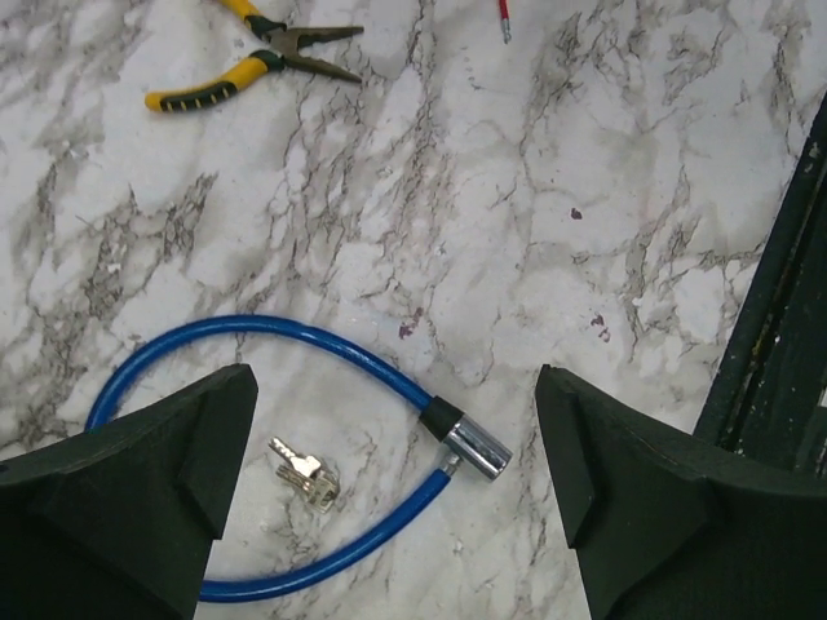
Q: How far in front of the tool tip does the yellow-handled pliers at [286, 39] sit along the gripper's pointing direction, ignoring sideways offset, in meters? Leave out the unit.
A: 0.30
Q: Relative to my fingertips, how far to the side is the small white-tagged metal key at [305, 472], in meters? Leave out the unit. Count left as positive.
A: 0.06
Q: Tell me whether the yellow-handled pliers at [286, 39] is left or right of the end effector.
A: left
Q: What is the remaining forward travel for the fingers to reach the small white-tagged metal key at [305, 472], in meters? Leave out the unit.
A: 0.05
